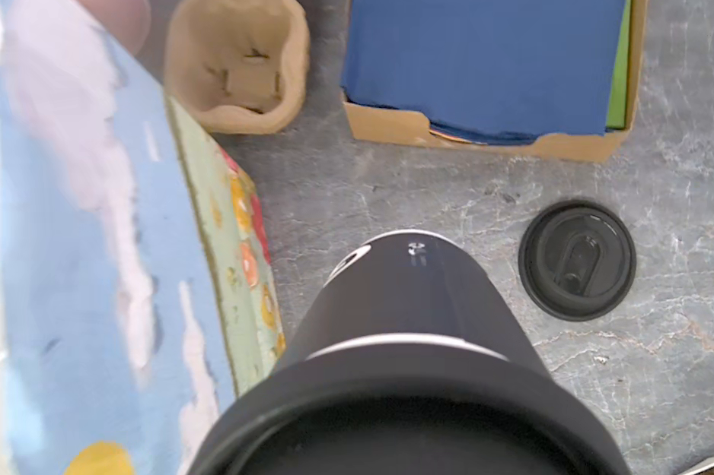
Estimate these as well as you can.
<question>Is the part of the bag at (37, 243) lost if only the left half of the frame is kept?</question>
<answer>no</answer>
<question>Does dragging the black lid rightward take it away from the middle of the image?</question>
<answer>yes</answer>
